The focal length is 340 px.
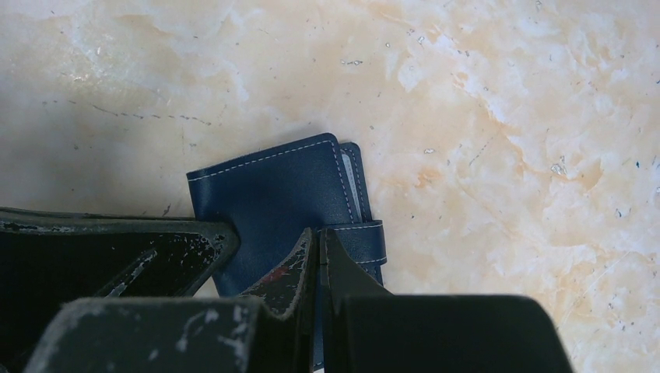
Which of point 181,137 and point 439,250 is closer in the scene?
point 181,137

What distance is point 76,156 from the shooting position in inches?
5.72

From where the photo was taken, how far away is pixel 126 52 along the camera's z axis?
5.79 inches

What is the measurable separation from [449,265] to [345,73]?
120mm

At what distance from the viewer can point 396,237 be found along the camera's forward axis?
7.16 inches

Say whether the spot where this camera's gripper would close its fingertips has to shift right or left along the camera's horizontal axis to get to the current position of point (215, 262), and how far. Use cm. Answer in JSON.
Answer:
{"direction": "left", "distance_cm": 4.5}

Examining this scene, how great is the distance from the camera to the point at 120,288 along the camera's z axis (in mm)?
114

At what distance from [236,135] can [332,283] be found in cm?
10.0

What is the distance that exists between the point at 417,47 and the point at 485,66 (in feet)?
0.138

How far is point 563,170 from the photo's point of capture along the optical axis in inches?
8.01

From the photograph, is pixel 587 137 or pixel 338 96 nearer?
pixel 338 96

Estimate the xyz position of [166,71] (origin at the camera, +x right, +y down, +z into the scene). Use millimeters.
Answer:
(-74, -53, 151)

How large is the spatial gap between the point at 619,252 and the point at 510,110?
0.125m

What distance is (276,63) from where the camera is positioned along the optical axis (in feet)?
0.530

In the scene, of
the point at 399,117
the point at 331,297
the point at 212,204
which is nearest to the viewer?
the point at 331,297

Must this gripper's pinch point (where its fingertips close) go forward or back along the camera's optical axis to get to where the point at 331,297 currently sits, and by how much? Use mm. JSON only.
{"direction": "back", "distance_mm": 72}

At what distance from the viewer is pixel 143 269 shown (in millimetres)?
120

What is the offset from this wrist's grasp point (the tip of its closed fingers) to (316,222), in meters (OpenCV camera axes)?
(-0.002, -0.005, 0.007)

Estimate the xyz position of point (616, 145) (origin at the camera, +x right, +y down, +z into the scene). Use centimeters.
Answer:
(18.2, -2.7, 21.1)

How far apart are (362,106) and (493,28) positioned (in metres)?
0.090

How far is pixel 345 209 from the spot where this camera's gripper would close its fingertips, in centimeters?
1.8

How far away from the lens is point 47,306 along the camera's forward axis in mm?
100

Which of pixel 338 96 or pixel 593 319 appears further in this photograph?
pixel 593 319

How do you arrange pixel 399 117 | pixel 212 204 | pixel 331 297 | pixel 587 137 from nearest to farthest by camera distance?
pixel 331 297, pixel 212 204, pixel 399 117, pixel 587 137

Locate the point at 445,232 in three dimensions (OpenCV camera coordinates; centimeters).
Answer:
(6.5, 2.5, 18.8)

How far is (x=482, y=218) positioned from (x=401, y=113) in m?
0.078

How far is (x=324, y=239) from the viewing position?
0.130 metres
